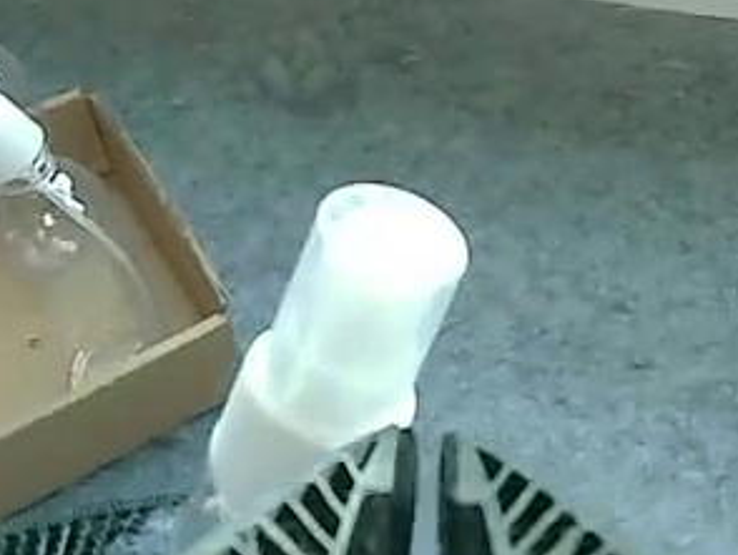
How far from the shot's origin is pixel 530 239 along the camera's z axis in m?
0.446

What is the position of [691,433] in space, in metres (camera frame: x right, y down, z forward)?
(0.110, 0.054, 0.379)

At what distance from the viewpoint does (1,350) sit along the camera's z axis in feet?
1.463

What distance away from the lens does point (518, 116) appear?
49.2 centimetres

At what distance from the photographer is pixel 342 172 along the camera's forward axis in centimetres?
48.6

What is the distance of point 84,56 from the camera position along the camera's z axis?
561mm

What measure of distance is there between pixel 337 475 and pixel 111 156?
39.1 centimetres

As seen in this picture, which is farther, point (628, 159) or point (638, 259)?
point (628, 159)

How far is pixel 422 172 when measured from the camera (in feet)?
1.572

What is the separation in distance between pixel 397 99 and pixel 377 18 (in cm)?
6.1

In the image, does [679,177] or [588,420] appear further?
[679,177]

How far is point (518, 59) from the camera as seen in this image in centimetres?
51.7

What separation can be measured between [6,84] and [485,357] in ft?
0.653

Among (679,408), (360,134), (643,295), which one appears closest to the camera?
(679,408)

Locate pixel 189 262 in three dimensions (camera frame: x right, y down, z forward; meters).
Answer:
(-0.065, -0.006, 0.424)

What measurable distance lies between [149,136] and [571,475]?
0.827 ft

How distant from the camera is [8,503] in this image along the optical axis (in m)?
0.391

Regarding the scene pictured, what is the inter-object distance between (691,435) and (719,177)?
0.126m

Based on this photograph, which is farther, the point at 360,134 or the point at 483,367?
the point at 360,134

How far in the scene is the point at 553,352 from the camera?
1.341ft

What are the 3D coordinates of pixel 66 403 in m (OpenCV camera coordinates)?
(-0.095, 0.039, 0.374)

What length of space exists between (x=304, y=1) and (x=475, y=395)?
0.253 m

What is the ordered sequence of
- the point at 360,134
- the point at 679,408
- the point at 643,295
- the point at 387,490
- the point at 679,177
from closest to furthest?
the point at 387,490 → the point at 679,408 → the point at 643,295 → the point at 679,177 → the point at 360,134
